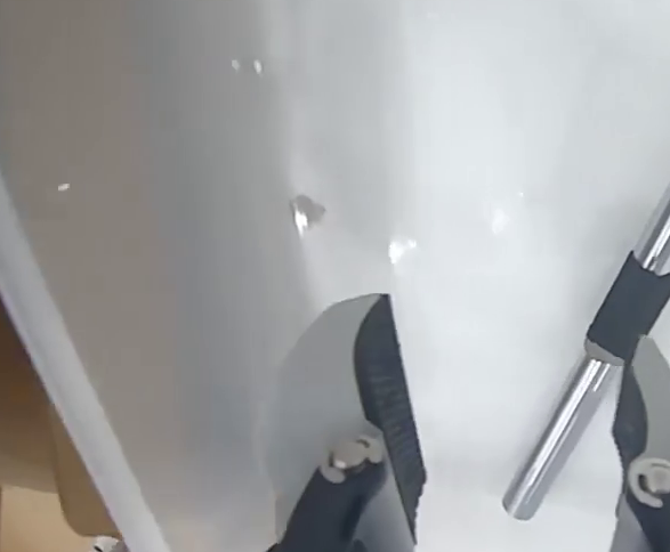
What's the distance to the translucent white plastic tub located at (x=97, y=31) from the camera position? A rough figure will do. Maybe 6 in.
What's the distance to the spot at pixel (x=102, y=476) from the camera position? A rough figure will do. Maybe 6 in.
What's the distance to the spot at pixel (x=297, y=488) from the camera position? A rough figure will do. Maybe 4 in.
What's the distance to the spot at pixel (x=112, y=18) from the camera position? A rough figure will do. Maybe 6 in.
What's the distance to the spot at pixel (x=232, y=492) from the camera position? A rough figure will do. Maybe 8 in.
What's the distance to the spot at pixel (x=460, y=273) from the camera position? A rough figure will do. Maybe 7 in.
